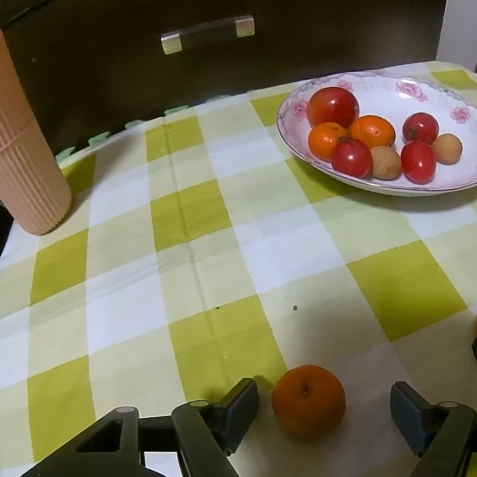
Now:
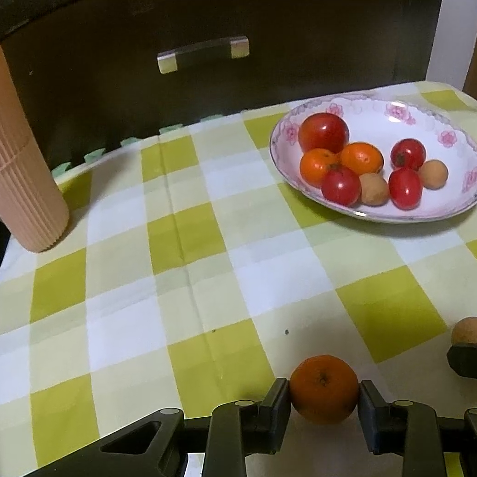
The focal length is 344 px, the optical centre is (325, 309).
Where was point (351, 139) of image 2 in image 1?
[361, 114]
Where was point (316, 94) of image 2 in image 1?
[325, 74]
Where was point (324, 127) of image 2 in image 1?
[333, 101]
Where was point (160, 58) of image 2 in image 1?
[164, 39]
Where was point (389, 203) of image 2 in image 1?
[402, 176]
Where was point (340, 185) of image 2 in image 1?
[350, 157]
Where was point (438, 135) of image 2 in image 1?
[450, 111]
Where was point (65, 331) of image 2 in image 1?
[64, 312]
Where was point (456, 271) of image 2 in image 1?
[473, 247]
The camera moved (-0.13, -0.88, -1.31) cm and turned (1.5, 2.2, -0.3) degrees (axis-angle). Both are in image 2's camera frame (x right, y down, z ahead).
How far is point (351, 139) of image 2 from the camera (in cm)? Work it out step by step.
In image 1: (361, 114)
Lens distortion: too large to triangulate
Estimated depth: about 29.3 cm
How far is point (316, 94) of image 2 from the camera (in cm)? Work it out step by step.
In image 1: (325, 74)
Lens distortion: too large to triangulate
Estimated depth: about 34.3 cm
